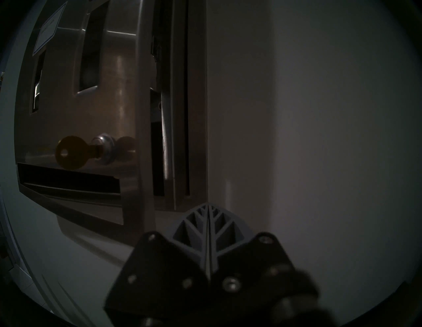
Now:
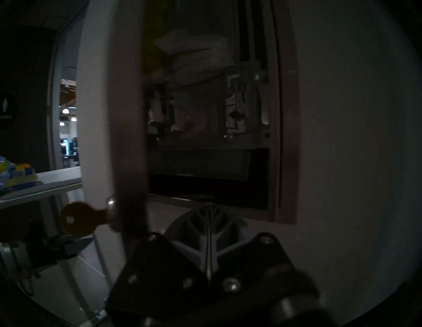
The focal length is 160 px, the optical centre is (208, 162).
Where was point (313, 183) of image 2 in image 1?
[222, 165]
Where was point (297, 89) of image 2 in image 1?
[203, 60]
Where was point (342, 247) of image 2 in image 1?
hidden
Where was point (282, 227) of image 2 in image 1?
hidden
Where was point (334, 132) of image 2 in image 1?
[242, 107]
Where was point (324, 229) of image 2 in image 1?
[239, 216]
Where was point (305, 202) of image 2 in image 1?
[215, 186]
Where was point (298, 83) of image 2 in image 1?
[204, 55]
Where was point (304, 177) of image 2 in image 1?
[212, 158]
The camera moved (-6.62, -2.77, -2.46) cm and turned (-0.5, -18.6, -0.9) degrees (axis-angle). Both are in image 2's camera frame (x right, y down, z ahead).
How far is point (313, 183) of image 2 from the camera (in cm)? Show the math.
Same point in image 1: (222, 165)
Lens distortion: too large to triangulate
Estimated depth: about 21.5 cm
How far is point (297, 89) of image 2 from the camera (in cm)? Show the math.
Same point in image 1: (203, 60)
Lens distortion: too large to triangulate
Estimated depth: about 20.6 cm
